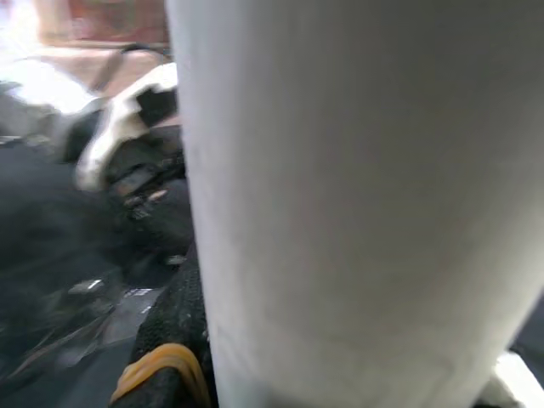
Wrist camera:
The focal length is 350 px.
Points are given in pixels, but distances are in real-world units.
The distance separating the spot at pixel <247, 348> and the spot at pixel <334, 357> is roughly 15 millimeters.
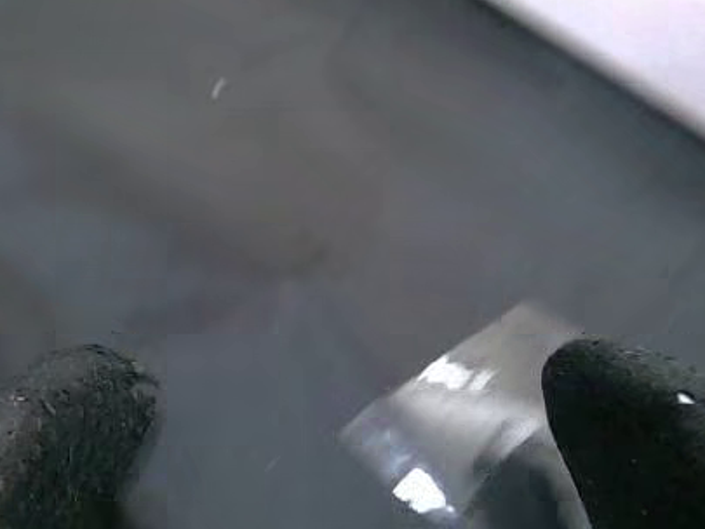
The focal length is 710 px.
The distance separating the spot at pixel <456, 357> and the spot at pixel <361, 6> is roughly 160 millimeters.
